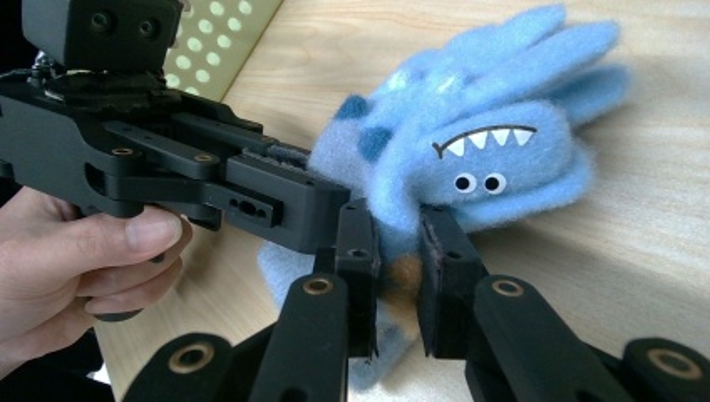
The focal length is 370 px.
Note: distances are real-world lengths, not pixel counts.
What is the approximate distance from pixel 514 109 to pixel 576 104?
0.023m

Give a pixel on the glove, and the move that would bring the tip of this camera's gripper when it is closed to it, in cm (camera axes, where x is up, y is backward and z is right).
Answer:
(489,143), offset (1.9, 3.1, 2.1)

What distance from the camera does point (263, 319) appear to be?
0.165 meters

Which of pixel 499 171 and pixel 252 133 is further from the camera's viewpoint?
pixel 252 133

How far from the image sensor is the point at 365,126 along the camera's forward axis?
120 mm

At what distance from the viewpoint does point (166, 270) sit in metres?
0.184

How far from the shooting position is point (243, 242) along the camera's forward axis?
0.642 ft

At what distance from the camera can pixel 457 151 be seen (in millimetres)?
83

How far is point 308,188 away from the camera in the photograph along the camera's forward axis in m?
0.108

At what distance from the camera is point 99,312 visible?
175 millimetres

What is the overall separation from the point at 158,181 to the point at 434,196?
3.27 inches

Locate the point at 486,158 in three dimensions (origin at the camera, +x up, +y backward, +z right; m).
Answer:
(0.010, -0.082, 0.030)

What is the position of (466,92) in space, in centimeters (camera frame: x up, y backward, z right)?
(2.7, -9.2, 2.8)

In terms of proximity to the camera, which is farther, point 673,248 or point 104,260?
point 104,260

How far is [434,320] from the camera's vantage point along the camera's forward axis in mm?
71

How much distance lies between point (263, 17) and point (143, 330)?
0.237 metres

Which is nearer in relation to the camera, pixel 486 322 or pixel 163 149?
pixel 486 322
